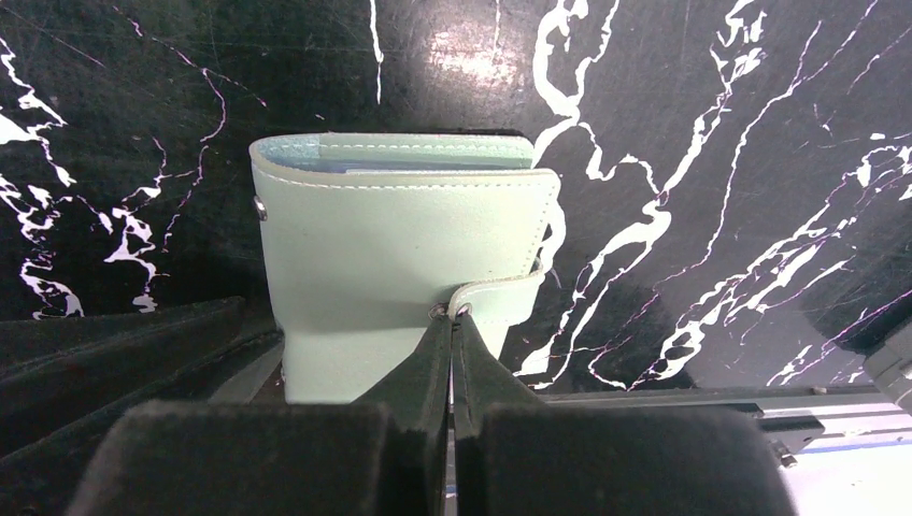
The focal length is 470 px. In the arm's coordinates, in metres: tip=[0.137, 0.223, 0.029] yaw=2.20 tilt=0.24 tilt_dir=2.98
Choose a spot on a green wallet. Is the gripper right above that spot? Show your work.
Green wallet: pixel (398, 247)
Spot straight below the gripper: (441, 283)
Error right in the image ~ -0.014 m
Error up in the image ~ 0.031 m
Image right, in the arm's axes = (cos(yaw), sin(yaw)) = (cos(2.20), sin(2.20)) = (-0.589, 0.808)
Image up, in the arm's axes = (-sin(yaw), cos(yaw)) = (-0.808, -0.589)
Move = error right * image right + error up * image up = -0.014 * (-0.589, 0.808) + 0.031 * (-0.808, -0.589) = (-0.017, -0.030) m
Target = tip + move = (0.137, 0.223) + (-0.017, -0.030) = (0.120, 0.193) m
Length of the move = sqrt((-0.017)**2 + (-0.030)**2) = 0.034 m
Lined up (within 0.02 m)? 0.034 >= 0.02, so no
